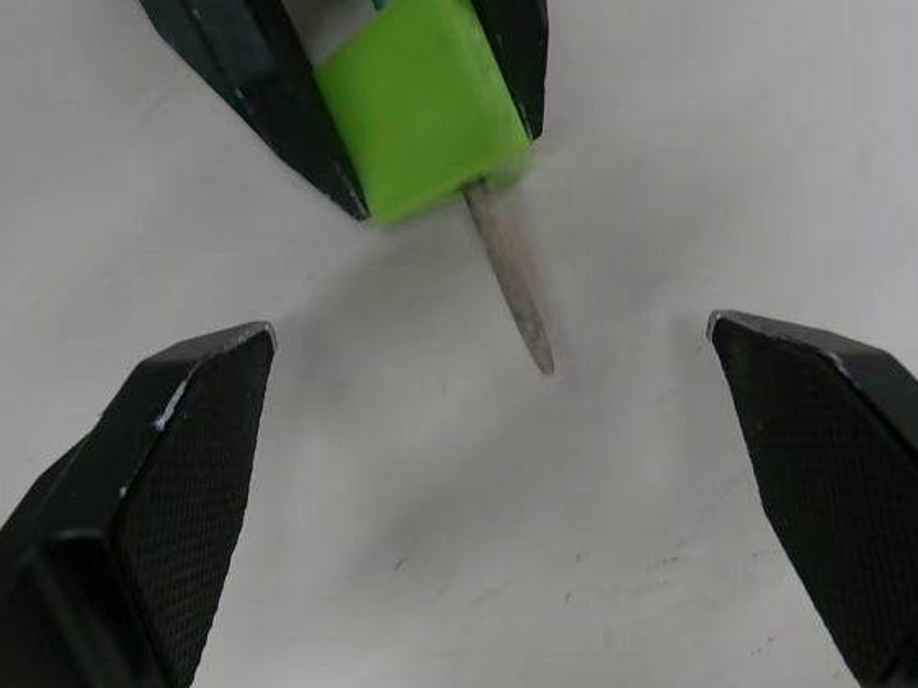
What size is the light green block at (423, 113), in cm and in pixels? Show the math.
True size ≈ 2.9 cm
Edges: (380, 12), (456, 191)
Size in the image = √((456 − 380)² + (191 − 12)²) = 194 px
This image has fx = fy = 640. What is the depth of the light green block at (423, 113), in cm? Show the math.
Distance = focal length × true size / size in the image = 640 × 2.9 / 194 = 9.6 cm
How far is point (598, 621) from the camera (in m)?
0.11
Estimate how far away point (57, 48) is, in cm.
11.1
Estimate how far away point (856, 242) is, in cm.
11.7
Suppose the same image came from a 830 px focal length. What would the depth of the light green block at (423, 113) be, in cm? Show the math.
Distance = focal length × true size / size in the image = 830 × 2.9 / 194 = 12.4 cm
